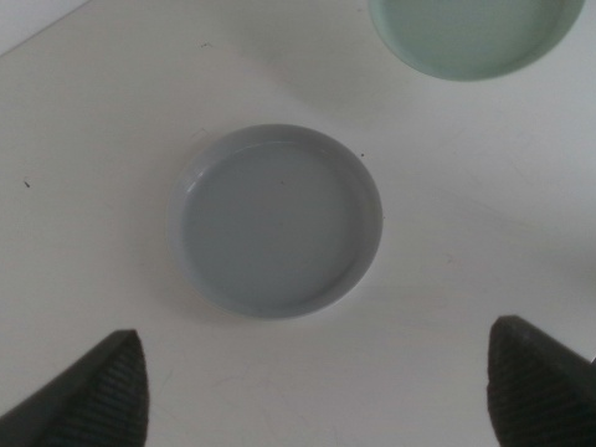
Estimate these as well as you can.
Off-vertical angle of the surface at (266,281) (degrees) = 89
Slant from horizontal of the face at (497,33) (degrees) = 29
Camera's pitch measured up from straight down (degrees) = 29
